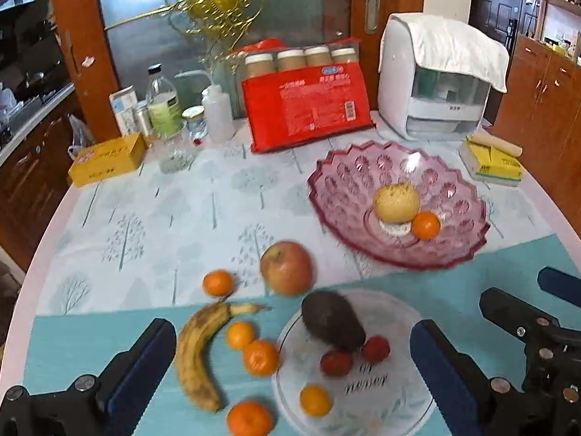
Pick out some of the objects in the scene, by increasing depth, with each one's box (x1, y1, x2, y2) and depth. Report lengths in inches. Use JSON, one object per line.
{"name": "orange tangerine", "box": [299, 384, 333, 418], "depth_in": 10.2}
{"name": "yellow banana", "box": [175, 302, 265, 412], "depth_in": 10.8}
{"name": "orange tangerine", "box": [242, 339, 281, 377], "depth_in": 11.2}
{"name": "dark avocado", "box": [301, 290, 366, 352], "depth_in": 11.8}
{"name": "orange tangerine", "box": [226, 320, 255, 350], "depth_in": 12.1}
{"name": "red apple", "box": [260, 241, 314, 297], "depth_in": 13.3}
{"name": "orange tangerine", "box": [202, 270, 234, 297], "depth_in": 13.6}
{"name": "pink glass bowl", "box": [308, 142, 490, 270], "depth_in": 18.2}
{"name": "yellow box", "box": [459, 141, 523, 185], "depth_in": 19.3}
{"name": "red plastic package", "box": [242, 62, 373, 153], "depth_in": 20.9}
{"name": "yellow box", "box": [68, 133, 146, 187], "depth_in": 21.3}
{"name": "white plastic container", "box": [202, 85, 236, 143], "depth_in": 22.0}

